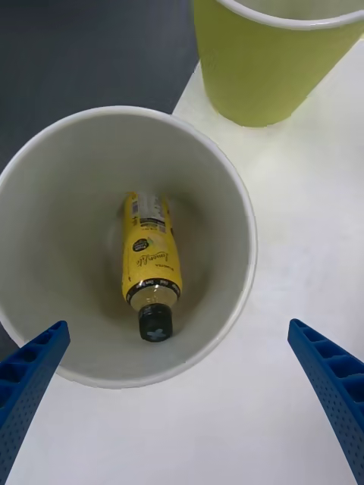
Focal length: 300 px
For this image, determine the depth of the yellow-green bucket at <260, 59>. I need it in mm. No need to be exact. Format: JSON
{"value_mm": 269}

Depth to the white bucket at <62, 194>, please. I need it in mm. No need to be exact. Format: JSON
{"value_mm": 292}

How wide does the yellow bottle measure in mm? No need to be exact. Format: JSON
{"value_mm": 59}

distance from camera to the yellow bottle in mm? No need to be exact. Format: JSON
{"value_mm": 285}

